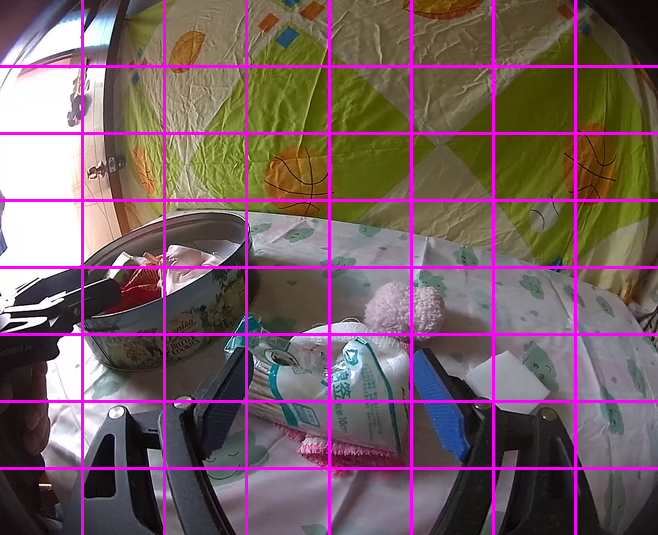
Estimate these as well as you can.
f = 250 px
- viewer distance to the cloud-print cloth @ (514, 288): 29.0 cm
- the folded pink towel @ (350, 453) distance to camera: 11.4 cm
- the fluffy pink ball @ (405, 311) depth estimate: 20.1 cm
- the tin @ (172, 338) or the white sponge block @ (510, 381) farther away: the tin
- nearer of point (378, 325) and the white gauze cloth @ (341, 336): the white gauze cloth @ (341, 336)
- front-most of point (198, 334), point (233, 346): point (233, 346)
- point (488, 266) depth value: 34.6 cm
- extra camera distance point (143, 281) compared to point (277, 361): 11.3 cm
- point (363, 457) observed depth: 11.4 cm
